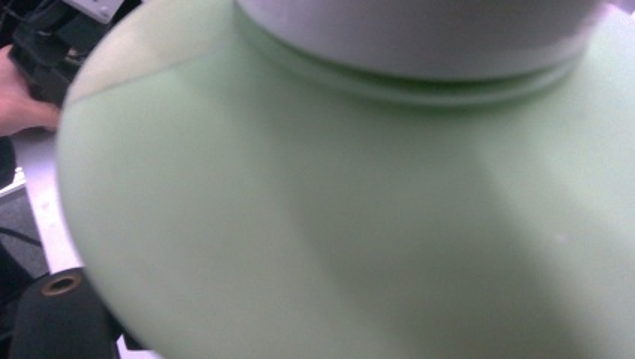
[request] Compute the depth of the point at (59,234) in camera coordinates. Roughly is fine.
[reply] 0.26 meters.
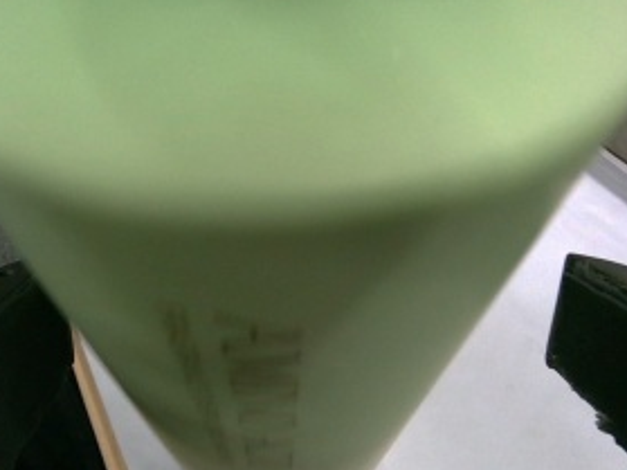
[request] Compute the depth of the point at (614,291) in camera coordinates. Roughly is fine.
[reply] 0.08 meters.
